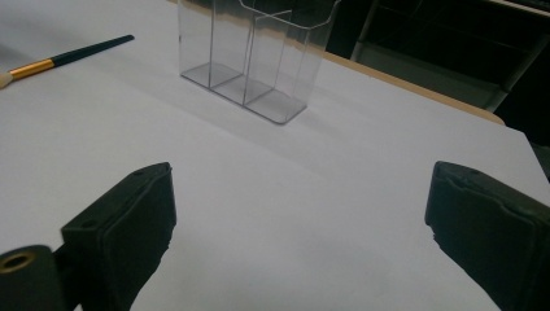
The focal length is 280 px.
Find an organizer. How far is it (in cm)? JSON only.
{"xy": [253, 42], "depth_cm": 22.5}
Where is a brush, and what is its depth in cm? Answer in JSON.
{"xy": [71, 56], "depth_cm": 27.0}
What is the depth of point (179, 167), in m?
0.193
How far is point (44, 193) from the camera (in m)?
0.158
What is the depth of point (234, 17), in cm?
22.3
